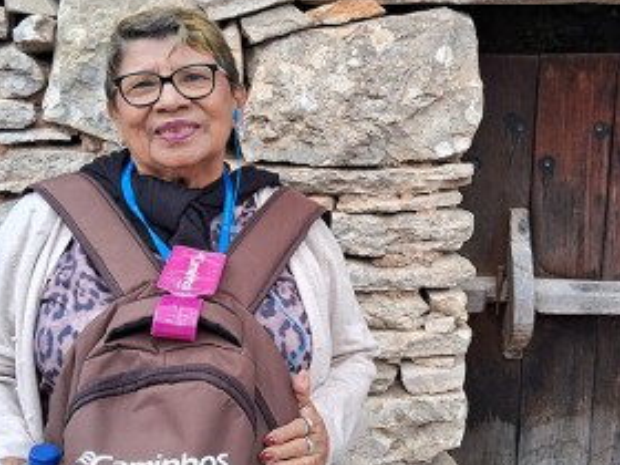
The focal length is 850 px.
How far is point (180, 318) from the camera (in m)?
1.033
